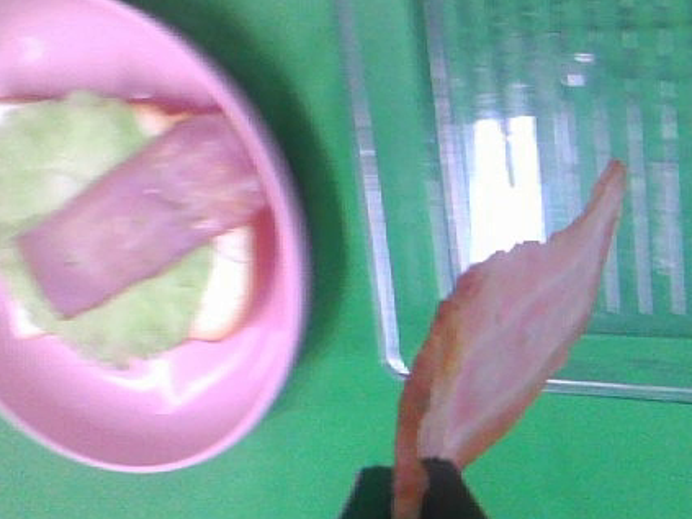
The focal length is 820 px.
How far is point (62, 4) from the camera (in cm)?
31.5
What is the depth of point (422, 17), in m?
0.29
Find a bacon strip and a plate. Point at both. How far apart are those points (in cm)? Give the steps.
Bacon strip: at (188, 185), depth: about 31.4 cm
Plate: at (179, 406), depth: about 37.1 cm
Difference in the image plane: about 9.3 cm
Depth difference = 37.1 - 31.4 = 5.7 cm
Straight-line distance = sqrt(difference in the image plane^2 + depth difference^2) = sqrt(9.3^2 + 5.7^2) = 10.9 cm
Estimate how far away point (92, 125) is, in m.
0.32
